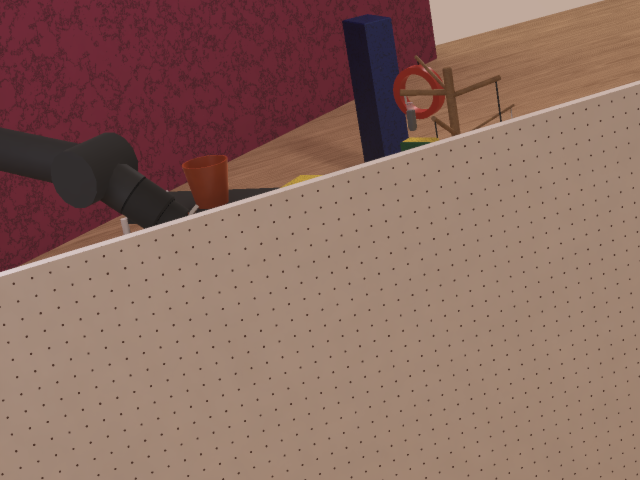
Q1. Of the surface at (178,433) and the cup at (208,180), which lies nearer to the camera?
[A] the cup at (208,180)
[B] the surface at (178,433)
A1. B

Q2. How much distance separates the camera from the surface at (194,199)?
[A] 2.62m
[B] 4.79m
A2. A

Q3. i need the depth for the surface at (118,471)
[A] 0.61m
[B] 2.02m
[C] 1.11m
A3. B

Q4. Camera-to-surface at (109,147) range?
[A] 4.03m
[B] 2.13m
A4. B

Q5. How far back from the lens is the surface at (490,150)?
[A] 3.47m
[B] 2.20m
A5. B

Q6. How far apart, point to point, are the surface at (490,150) and the cup at (208,180)?
[A] 0.60m
[B] 0.37m
[C] 0.23m
A6. A

Q7. What's the depth to the surface at (364,258)?
[A] 0.56m
[B] 1.10m
[C] 0.29m
[D] 2.14m
A7. D

Q8. How far apart, point to point, are the surface at (109,147) and the surface at (118,471)?
[A] 0.31m
[B] 0.48m
A8. B

